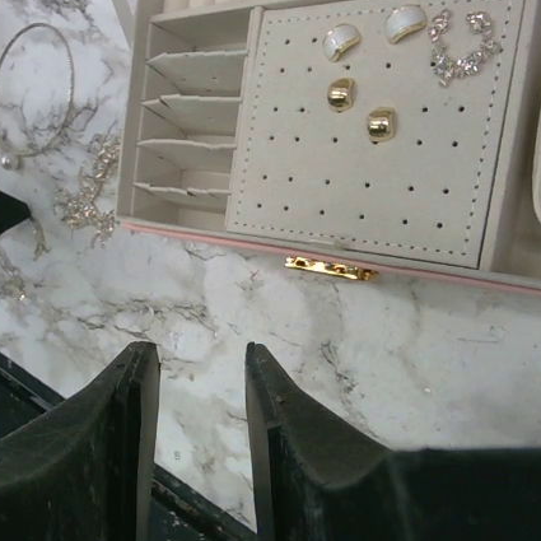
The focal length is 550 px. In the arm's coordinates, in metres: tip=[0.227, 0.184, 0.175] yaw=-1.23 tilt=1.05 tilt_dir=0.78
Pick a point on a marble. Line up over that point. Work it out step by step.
Marble: at (451, 365)
Going straight down, the gripper lands at: (401, 328)
Gap right in the image ≈ 0.023 m
Gap up in the image ≈ -0.018 m
Image right, in the arm's axes = (cos(yaw), sin(yaw)) = (cos(-1.23), sin(-1.23)) = (0.334, -0.942)
Image up, in the arm's axes = (-sin(yaw), cos(yaw)) = (0.942, 0.334)
Move = gap right × image right + gap up × image up = 0.023 × (0.334, -0.942) + (-0.018) × (0.942, 0.334) = (-0.009, -0.028) m
Target = tip + move = (0.227, 0.184) + (-0.009, -0.028) = (0.218, 0.156) m
Distance to move = √((-0.009)² + (-0.028)²) = 0.029 m
Lined up to begin with (within 0.02 m)? 0.029 ≥ 0.02, so no
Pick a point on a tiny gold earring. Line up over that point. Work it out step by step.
Tiny gold earring: at (341, 89)
Going straight down, the gripper lands at: (401, 328)
Gap right in the image ≈ 0.007 m, after correcting for the viewing angle (in raw pixels, the point is left of the landing spot)
Gap up in the image ≈ 0.095 m
Image right, in the arm's axes = (cos(yaw), sin(yaw)) = (cos(-1.23), sin(-1.23)) = (0.334, -0.942)
Image up, in the arm's axes = (-sin(yaw), cos(yaw)) = (0.942, 0.334)
Move = gap right × image right + gap up × image up = 0.007 × (0.334, -0.942) + 0.095 × (0.942, 0.334) = (0.092, 0.025) m
Target = tip + move = (0.227, 0.184) + (0.092, 0.025) = (0.319, 0.209) m
Distance to move = √(0.092² + 0.025²) = 0.095 m
Lined up to begin with (within 0.02 m)? 0.095 ≥ 0.02, so no
